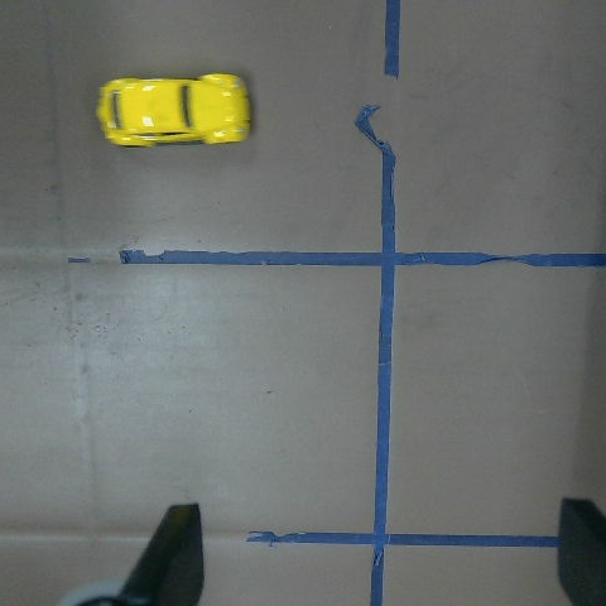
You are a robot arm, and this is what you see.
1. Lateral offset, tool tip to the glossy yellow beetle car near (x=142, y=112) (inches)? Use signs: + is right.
-5.9
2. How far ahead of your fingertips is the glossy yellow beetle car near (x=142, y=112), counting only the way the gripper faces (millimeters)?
276
